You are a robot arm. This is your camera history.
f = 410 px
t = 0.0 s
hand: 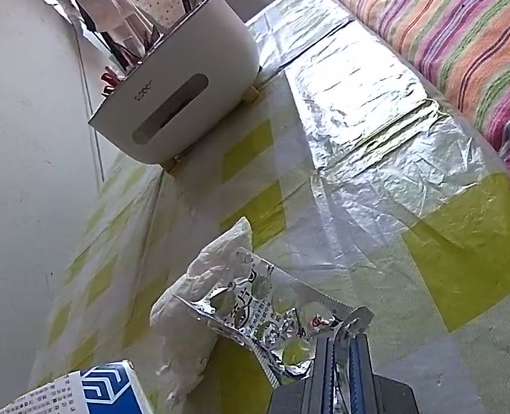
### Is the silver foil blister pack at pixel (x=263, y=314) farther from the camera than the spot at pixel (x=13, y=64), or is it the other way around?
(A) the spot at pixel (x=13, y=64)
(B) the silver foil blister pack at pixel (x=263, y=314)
A

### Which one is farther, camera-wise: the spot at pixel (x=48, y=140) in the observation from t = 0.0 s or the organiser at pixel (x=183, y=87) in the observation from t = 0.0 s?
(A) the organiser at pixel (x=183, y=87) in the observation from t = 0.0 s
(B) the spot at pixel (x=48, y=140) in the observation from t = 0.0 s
B

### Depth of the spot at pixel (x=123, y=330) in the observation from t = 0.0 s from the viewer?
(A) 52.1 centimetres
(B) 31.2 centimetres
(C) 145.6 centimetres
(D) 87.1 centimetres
B

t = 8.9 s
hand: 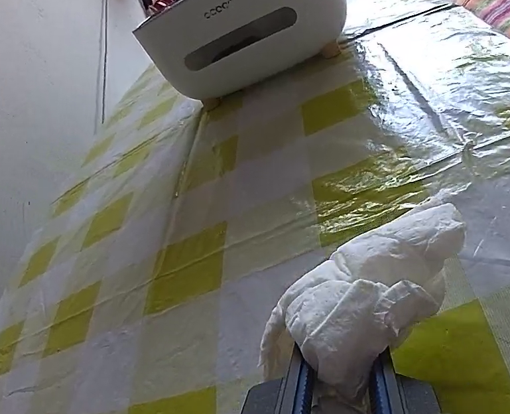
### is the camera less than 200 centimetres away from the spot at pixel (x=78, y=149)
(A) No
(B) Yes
B

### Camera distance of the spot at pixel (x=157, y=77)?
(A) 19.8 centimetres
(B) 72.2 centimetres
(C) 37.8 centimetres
B

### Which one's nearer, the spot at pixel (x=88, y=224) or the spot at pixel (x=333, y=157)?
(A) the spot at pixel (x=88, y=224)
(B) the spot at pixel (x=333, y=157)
B

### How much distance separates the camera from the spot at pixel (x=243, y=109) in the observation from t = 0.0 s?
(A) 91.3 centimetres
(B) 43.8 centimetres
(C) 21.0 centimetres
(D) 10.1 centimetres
B

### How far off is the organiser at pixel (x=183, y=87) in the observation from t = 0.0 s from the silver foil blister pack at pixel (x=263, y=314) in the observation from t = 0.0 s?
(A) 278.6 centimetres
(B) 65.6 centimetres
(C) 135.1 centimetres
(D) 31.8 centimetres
D

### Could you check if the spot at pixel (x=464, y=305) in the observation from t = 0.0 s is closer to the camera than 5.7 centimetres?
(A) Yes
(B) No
B

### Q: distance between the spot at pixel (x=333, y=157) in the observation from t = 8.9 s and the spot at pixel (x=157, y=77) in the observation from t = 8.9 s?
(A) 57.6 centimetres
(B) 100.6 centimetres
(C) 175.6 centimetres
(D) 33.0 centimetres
A

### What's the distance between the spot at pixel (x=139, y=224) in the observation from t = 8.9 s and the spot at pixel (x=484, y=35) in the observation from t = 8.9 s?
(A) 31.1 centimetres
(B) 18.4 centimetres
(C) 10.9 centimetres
A

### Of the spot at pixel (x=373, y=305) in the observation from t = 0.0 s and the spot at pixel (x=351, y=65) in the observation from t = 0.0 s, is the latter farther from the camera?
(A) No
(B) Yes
B

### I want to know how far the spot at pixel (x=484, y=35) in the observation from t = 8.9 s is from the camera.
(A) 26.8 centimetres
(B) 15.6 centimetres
A

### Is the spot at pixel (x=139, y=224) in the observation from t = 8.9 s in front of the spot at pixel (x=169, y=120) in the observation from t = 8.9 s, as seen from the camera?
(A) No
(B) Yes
B

